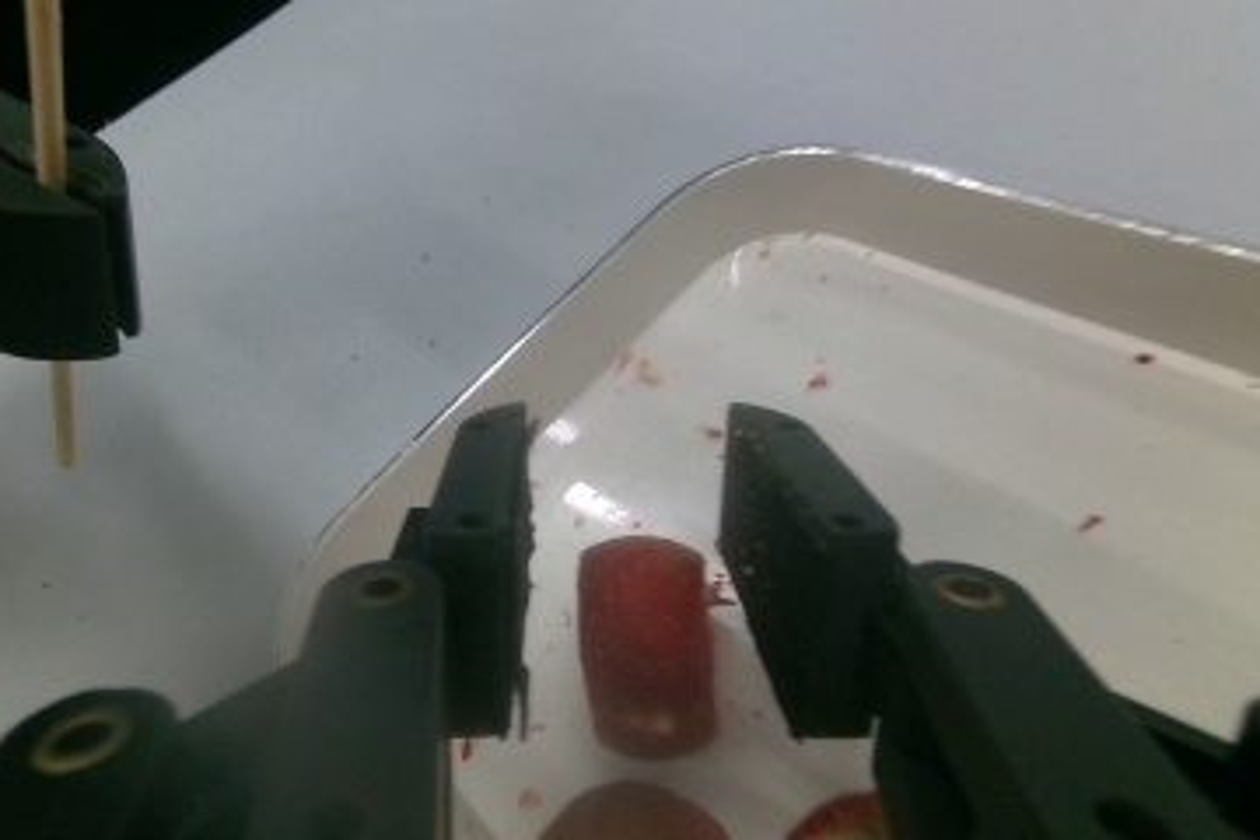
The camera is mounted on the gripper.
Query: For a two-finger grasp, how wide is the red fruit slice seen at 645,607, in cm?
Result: Approx. 1.9 cm
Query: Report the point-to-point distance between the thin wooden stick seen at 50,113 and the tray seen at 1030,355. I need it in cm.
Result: Approx. 14.8 cm
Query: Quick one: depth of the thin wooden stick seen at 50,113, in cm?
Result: Approx. 8.3 cm
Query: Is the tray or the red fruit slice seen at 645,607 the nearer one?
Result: The red fruit slice
